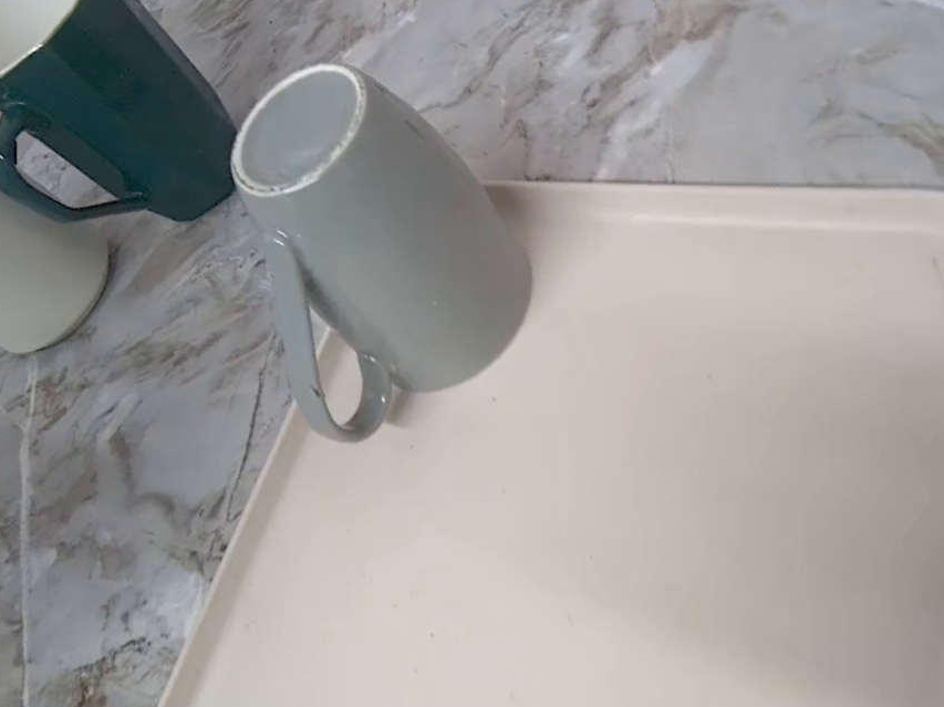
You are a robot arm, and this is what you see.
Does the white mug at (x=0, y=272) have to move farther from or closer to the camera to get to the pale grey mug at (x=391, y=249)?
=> closer
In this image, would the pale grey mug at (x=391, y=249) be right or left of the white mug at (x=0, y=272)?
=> right
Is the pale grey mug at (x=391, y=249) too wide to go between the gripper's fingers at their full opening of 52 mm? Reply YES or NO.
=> YES
